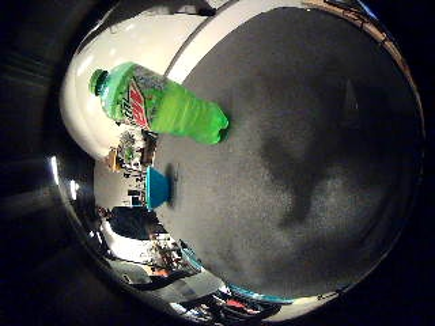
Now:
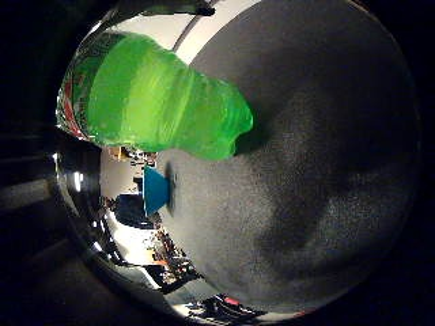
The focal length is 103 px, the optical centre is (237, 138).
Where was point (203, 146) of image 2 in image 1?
[202, 134]
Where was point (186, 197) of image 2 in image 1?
[187, 184]
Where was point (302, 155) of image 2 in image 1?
[250, 136]
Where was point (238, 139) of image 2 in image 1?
[221, 134]
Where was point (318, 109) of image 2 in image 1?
[258, 112]
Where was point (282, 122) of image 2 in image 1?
[241, 122]
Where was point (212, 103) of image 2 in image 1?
[206, 114]
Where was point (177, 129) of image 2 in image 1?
[191, 125]
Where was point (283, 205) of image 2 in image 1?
[243, 163]
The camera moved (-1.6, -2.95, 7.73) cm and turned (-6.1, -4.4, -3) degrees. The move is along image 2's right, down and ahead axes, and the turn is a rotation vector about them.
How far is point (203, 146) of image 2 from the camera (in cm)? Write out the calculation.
In image 1: (202, 134)
Lens distortion: small
Corrected for the turn = (202, 134) rotated by (6.1, 4.4, 3) degrees = (211, 122)
Shift in y = 122 - 146 = -24 px
Pixels from centre = 122 - 138 = -16 px
Depth = (focal length * move down - pixels from centre * move ahead) / shift = (103 * (-2.95) - (-16) * 7.73) / (-24) = (-303.85 - (-123.68)) / (-24) = -180.17 / (-24) = 7.5 cm
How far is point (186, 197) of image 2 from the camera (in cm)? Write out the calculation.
In image 1: (187, 184)
Lens distortion: too large to triangulate
Depth ~ 16.2 cm
